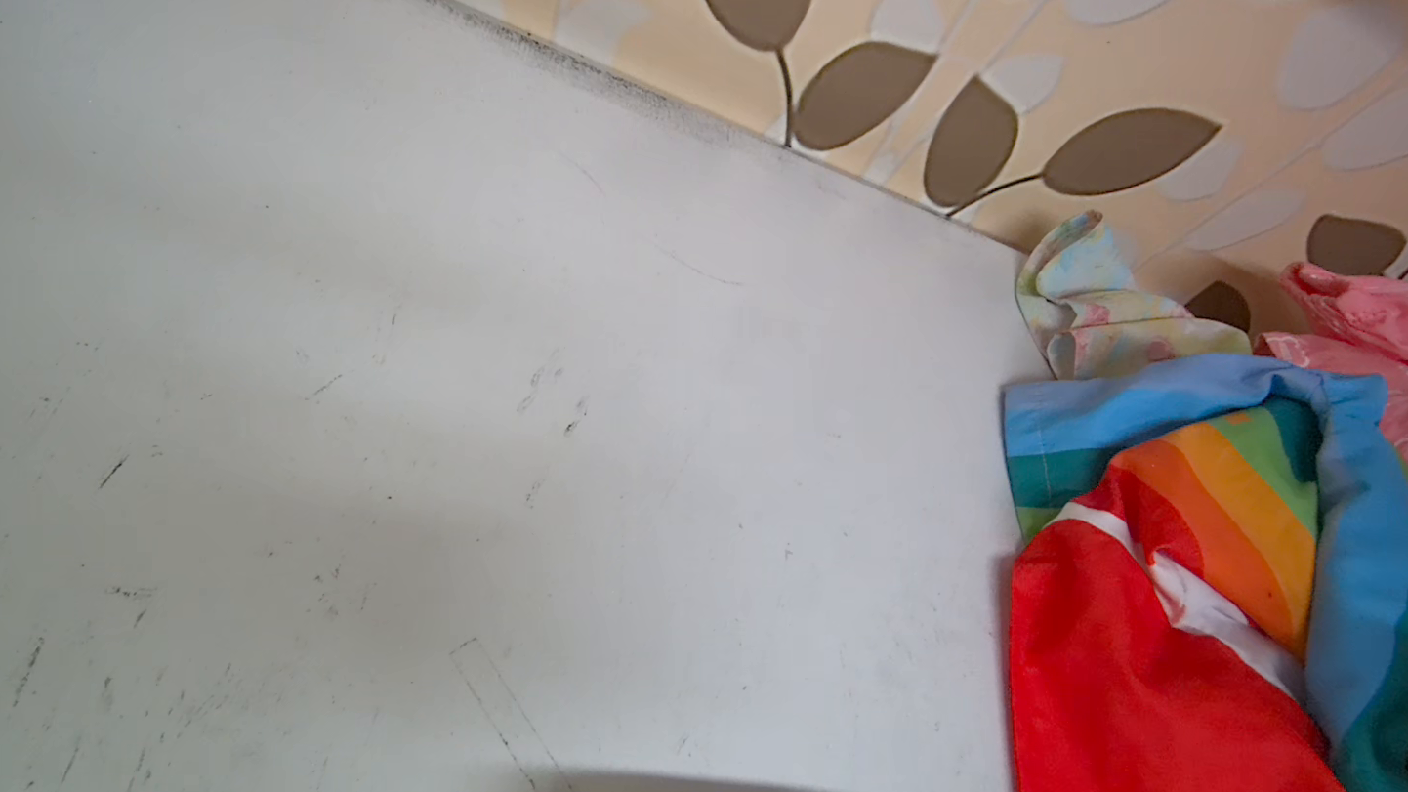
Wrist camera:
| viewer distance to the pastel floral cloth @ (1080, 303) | 51.2 centimeters |
